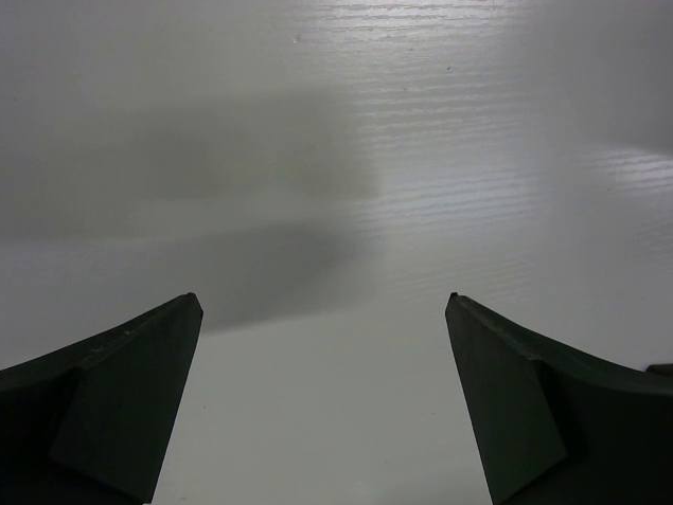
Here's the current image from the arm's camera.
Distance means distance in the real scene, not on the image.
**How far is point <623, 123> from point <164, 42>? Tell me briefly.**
Roughly 19.2 centimetres.

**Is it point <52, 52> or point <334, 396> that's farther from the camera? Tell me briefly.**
The farther one is point <334, 396>.

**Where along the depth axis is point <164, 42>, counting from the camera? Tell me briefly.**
Estimated at 13.6 centimetres.

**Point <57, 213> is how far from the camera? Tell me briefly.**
15.8 centimetres from the camera.

